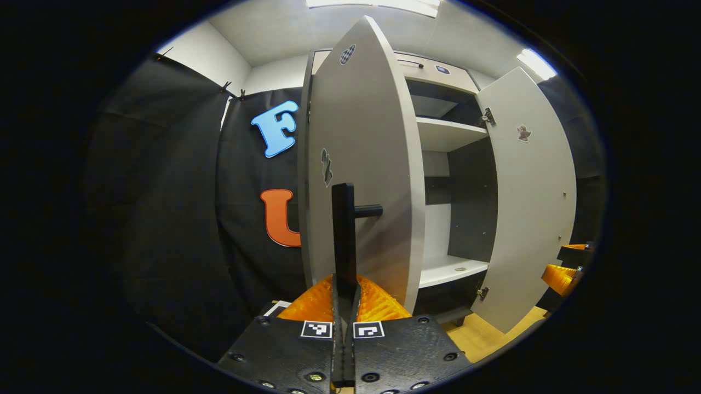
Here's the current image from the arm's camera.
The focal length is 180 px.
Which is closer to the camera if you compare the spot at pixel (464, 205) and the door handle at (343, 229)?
the door handle at (343, 229)
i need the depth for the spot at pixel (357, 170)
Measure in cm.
17.5 centimetres
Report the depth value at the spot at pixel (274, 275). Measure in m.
0.764 metres
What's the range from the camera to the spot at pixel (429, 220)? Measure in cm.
63.0 centimetres
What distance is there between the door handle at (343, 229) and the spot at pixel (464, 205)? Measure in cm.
58.5 centimetres
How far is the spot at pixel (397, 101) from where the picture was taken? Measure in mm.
118 millimetres
